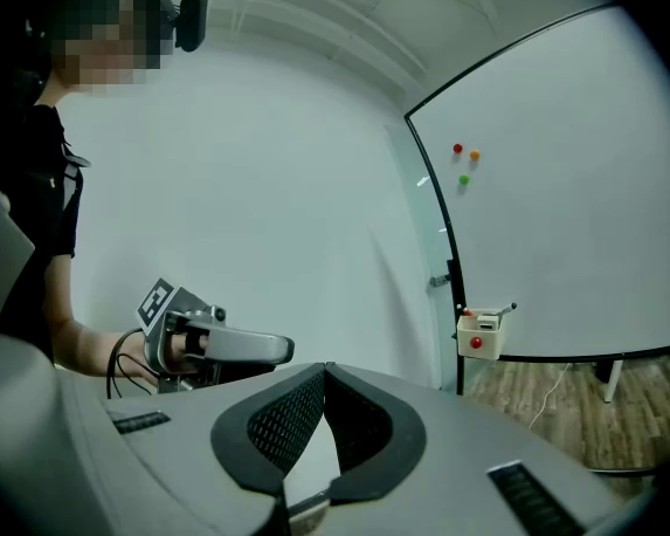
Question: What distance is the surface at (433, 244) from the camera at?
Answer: About 127.5 cm from the camera.

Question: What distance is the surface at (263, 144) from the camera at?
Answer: About 70.6 cm from the camera.

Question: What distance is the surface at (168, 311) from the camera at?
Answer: About 12.6 cm from the camera.

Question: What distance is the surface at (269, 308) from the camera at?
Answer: About 61.3 cm from the camera.

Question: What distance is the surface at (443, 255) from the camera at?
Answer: About 126.5 cm from the camera.

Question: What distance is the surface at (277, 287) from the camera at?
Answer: About 64.5 cm from the camera.

